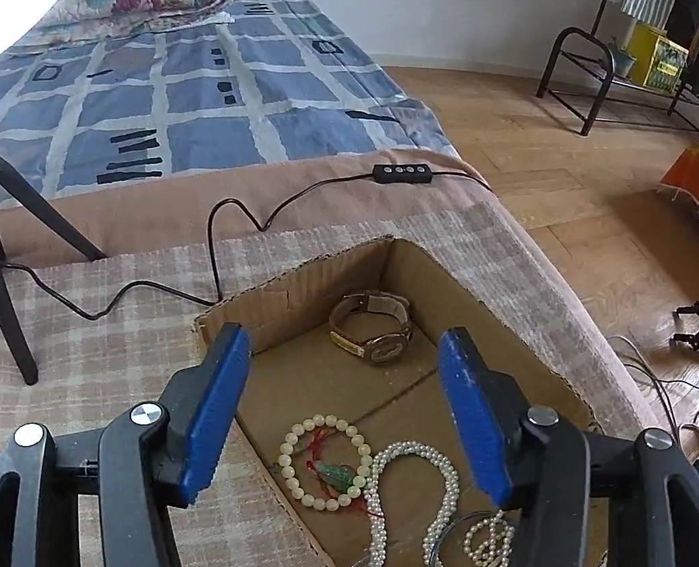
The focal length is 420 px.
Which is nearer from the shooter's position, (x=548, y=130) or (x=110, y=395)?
(x=110, y=395)

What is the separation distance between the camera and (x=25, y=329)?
26.1cm

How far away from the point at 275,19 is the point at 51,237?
823 mm

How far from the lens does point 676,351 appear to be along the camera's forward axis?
76.7 centimetres

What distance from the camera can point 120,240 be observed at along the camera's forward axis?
0.34 m

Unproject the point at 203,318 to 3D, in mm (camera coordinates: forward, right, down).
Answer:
(235, -86, 22)

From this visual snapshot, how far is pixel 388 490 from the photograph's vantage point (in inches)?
9.39

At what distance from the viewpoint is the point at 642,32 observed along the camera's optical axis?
1270mm

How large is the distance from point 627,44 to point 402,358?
1.99m

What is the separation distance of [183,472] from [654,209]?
5.094ft

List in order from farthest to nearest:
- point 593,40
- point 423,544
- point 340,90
1. point 593,40
2. point 340,90
3. point 423,544

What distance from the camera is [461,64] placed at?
159.4 centimetres

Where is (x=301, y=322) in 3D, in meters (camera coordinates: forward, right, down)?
(0.300, -0.034, 0.029)

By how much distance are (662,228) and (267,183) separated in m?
1.30

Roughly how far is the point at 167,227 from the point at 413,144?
341mm

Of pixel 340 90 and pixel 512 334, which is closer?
pixel 512 334

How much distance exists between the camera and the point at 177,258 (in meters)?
0.33

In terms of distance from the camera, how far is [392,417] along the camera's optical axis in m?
0.27

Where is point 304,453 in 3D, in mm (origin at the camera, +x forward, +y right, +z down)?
(246, -27, 107)

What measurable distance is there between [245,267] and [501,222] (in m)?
0.26

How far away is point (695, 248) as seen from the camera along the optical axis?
1054mm

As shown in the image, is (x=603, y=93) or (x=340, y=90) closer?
(x=340, y=90)

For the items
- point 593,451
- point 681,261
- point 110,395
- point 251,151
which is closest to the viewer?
point 593,451
